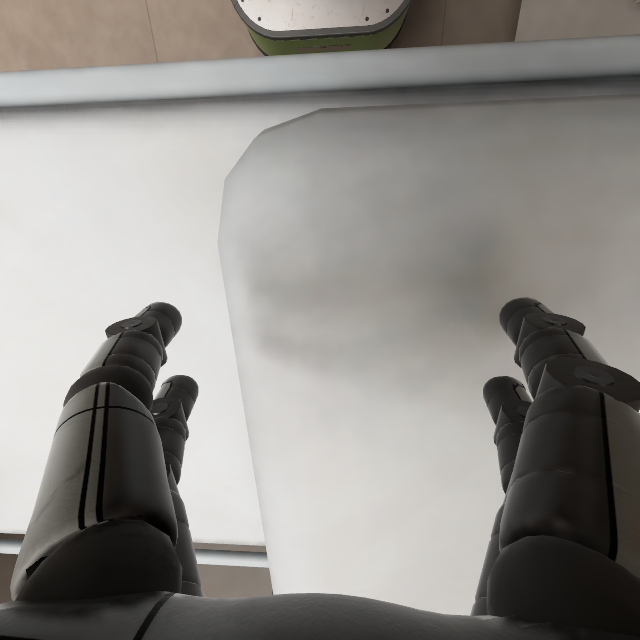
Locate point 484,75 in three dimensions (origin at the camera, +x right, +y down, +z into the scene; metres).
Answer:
(0.155, -0.230, 0.287)

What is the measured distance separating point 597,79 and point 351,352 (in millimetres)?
387

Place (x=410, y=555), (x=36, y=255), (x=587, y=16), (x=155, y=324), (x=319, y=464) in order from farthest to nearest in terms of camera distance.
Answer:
(x=587, y=16) > (x=36, y=255) > (x=410, y=555) > (x=319, y=464) > (x=155, y=324)

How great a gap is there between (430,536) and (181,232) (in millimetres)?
411

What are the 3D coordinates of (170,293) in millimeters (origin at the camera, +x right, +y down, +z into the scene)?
(-204, -36, 415)

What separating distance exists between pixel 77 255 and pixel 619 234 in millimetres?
532

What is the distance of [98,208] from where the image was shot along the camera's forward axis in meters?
0.375

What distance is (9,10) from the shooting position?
37.85 inches

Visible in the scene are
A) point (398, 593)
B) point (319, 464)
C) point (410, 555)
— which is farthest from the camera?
point (398, 593)

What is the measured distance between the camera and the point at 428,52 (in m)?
0.281

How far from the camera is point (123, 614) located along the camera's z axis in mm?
31

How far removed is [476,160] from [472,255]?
1.82 inches

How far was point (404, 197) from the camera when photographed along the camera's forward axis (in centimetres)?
15.5

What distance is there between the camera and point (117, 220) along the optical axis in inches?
14.95

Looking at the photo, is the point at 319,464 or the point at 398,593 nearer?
the point at 319,464

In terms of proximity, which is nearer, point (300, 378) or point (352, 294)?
point (352, 294)

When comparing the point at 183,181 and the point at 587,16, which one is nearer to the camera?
the point at 183,181

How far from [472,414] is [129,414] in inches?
7.76

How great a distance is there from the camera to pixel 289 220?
0.164m

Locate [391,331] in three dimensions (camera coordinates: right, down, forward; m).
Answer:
(0.042, 0.007, 0.177)

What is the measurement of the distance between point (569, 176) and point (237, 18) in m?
1.222

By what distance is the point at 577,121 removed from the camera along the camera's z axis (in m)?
0.156

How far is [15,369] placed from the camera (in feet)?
1.589
